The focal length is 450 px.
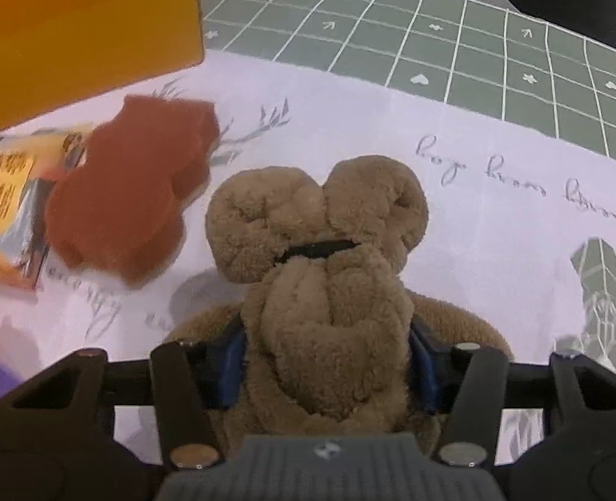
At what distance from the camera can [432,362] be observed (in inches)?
3.91

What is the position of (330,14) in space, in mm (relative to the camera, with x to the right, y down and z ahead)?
(20, -223, 392)

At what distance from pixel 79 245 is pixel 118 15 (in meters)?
0.180

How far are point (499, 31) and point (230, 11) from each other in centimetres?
27.1

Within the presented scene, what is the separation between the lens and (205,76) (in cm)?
33.3

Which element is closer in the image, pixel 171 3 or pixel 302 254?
pixel 302 254

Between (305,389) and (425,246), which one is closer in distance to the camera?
(305,389)

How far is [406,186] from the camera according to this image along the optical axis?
0.144 m

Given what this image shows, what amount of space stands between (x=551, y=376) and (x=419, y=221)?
71 millimetres

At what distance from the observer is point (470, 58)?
1.180 feet

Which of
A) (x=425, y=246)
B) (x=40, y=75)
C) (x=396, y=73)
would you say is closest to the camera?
(x=425, y=246)

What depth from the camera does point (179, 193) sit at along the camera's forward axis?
0.779 ft

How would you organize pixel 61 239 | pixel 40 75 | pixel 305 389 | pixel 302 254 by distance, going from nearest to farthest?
pixel 305 389
pixel 302 254
pixel 61 239
pixel 40 75

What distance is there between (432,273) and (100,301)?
0.178m

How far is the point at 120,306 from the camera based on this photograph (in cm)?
22.3

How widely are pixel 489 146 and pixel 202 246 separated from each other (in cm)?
20.4

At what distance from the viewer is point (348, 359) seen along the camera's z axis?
0.338 ft

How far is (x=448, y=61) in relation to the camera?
354 millimetres

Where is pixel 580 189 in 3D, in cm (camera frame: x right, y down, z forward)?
(19.1, -4.0, 27.7)

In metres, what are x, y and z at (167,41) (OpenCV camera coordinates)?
(-0.110, -0.158, 0.312)

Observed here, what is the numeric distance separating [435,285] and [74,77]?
11.64 inches

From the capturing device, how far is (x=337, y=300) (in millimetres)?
112

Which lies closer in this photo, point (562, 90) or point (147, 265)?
point (147, 265)
